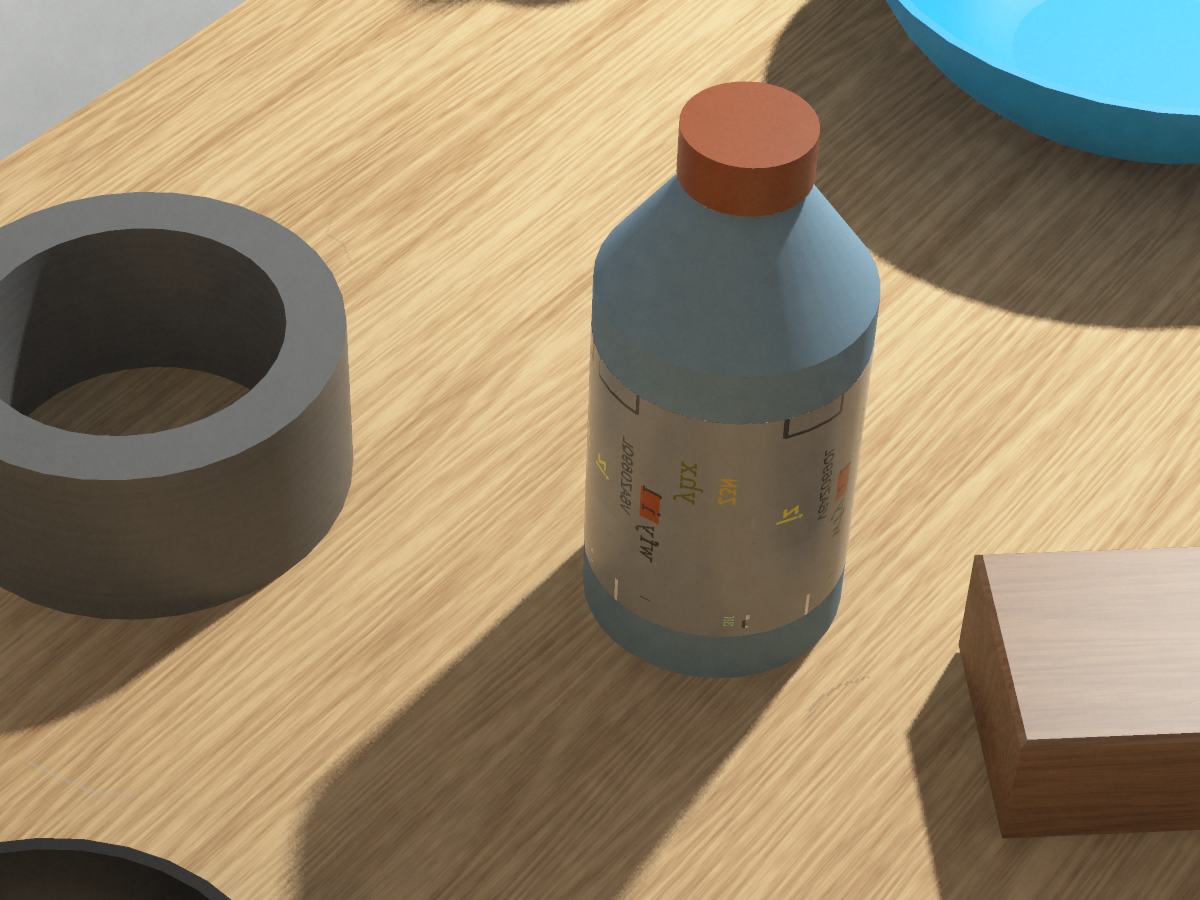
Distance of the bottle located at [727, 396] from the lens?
592 millimeters
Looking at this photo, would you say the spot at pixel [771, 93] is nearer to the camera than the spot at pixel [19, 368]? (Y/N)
Y
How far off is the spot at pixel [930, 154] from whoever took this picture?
805 millimeters
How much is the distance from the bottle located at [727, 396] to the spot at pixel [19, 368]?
209 millimeters
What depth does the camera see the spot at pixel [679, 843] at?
622 millimeters
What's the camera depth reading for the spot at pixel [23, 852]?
576 millimeters
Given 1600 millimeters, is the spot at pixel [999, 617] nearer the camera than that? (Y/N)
Y
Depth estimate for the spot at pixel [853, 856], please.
620 millimeters
